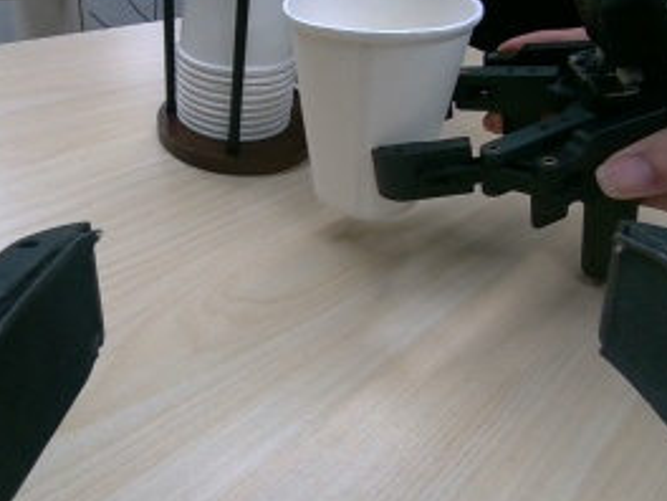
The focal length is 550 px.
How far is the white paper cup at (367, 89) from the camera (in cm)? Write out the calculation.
True size ≈ 6.7 cm
Opposite edges: (297, 64), (442, 116)
Size in pixels = √((442 − 297)² + (116 − 64)²) = 154 px
Distance = focal length × true size / size in pixels = 550 × 6.7 / 154 = 23.9 cm
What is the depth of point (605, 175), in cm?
20.8
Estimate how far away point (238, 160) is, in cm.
32.5
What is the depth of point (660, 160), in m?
0.201
